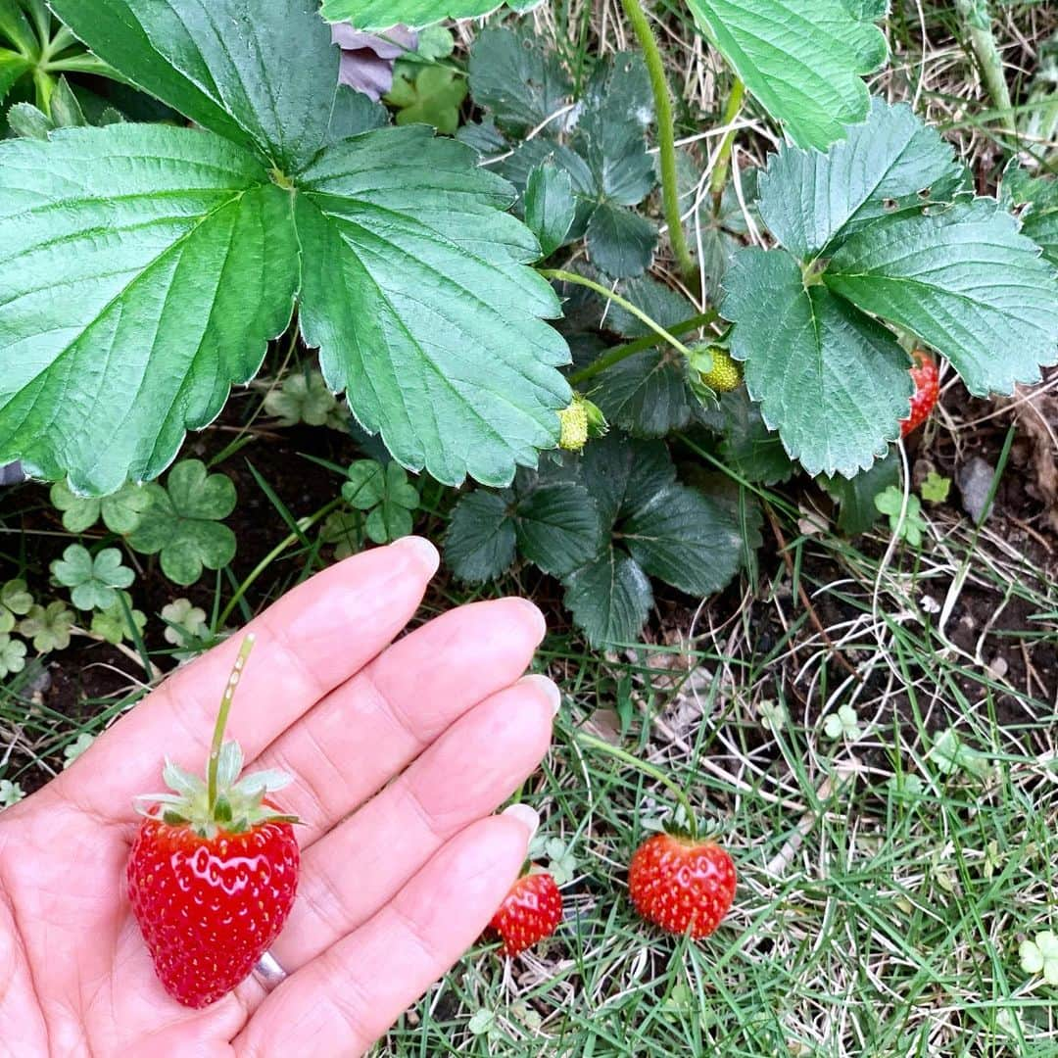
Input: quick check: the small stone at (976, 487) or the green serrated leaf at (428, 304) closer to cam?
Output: green serrated leaf
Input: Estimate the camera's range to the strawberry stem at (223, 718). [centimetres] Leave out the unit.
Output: 29.5
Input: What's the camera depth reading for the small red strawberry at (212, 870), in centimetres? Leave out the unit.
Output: 30.6
